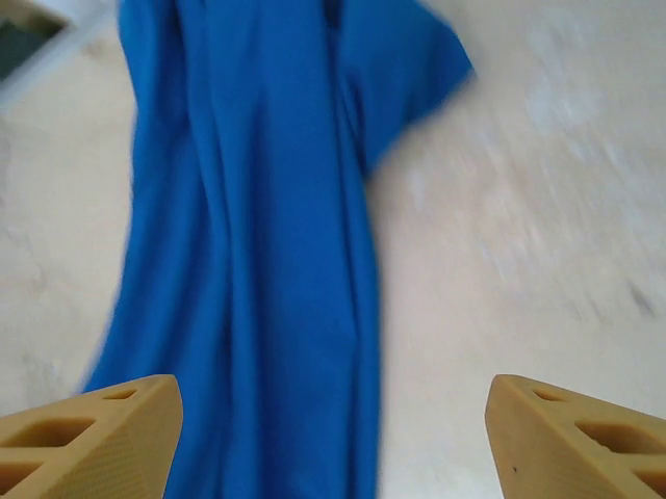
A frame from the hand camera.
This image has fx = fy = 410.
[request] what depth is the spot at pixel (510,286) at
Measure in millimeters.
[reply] roughly 204 mm
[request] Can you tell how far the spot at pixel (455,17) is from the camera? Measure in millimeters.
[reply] roughly 228 mm
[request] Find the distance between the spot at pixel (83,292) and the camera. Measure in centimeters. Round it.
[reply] roughly 41 cm
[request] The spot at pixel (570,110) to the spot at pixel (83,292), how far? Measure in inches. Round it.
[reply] roughly 17 in
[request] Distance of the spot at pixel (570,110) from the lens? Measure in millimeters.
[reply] roughly 195 mm
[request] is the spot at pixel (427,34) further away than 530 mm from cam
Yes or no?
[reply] no
